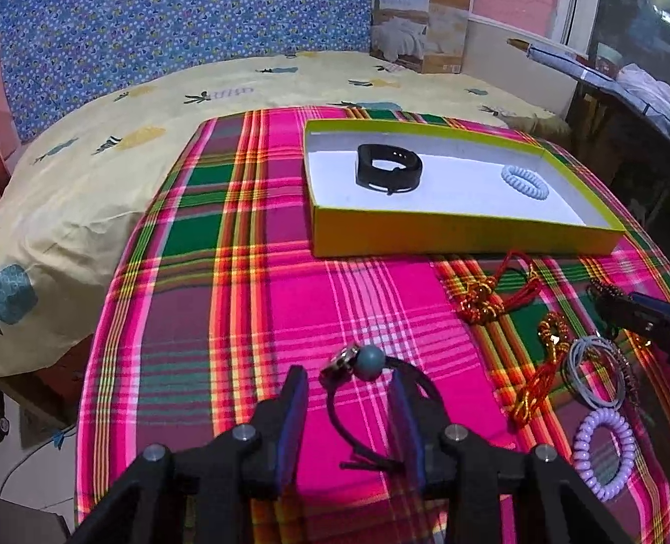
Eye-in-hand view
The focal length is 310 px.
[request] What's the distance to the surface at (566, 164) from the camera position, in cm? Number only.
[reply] 35.0
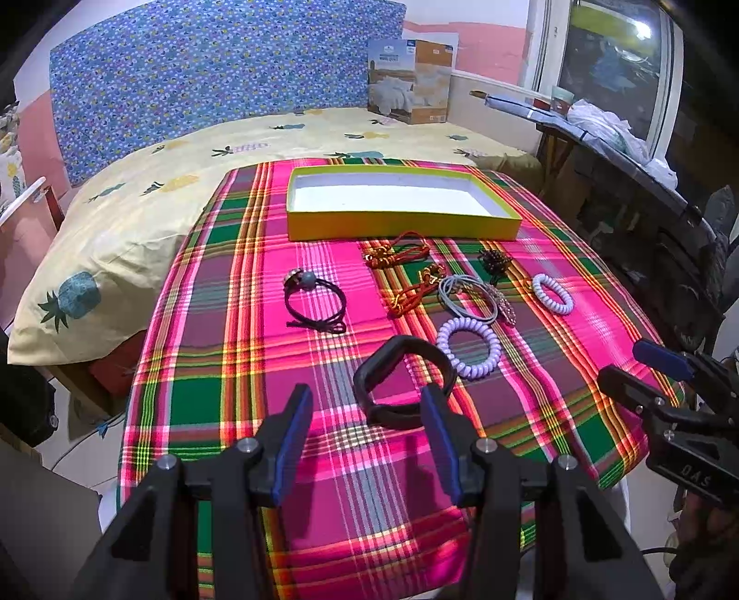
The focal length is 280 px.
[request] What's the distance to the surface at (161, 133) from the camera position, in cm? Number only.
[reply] 85.5
